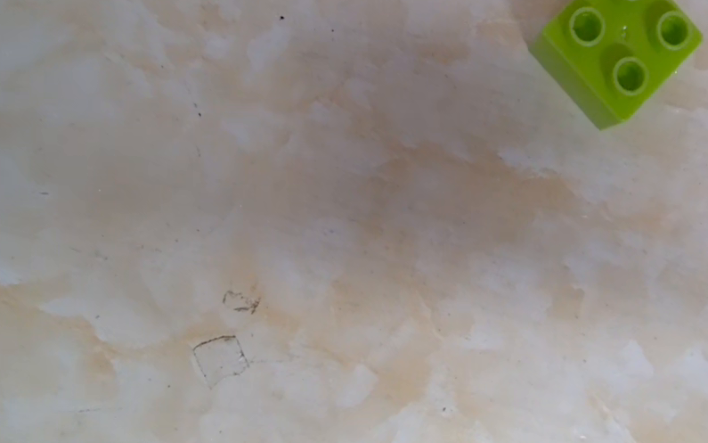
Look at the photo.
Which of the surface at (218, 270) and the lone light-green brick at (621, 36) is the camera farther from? The surface at (218, 270).
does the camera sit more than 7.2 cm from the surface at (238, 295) Yes.
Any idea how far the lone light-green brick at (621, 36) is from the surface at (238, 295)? ~12.1 cm.
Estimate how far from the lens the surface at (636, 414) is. ~16.4 cm.
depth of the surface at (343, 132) ~16.9 cm.
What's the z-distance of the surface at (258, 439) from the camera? ~17.5 cm.
